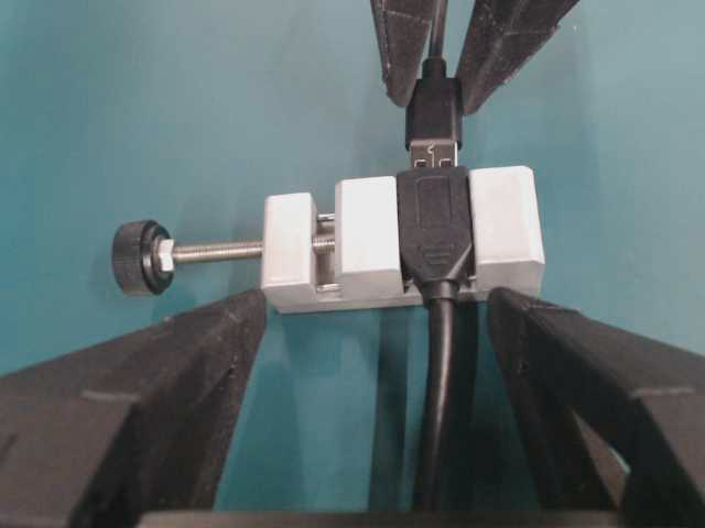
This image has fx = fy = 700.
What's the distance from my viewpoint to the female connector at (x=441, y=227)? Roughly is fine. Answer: 16 centimetres.
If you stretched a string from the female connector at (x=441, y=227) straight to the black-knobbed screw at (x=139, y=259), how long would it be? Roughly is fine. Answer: 7 centimetres.
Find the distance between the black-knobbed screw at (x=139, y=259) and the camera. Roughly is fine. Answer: 16 centimetres.
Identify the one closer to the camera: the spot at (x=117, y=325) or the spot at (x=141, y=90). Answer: The spot at (x=117, y=325).
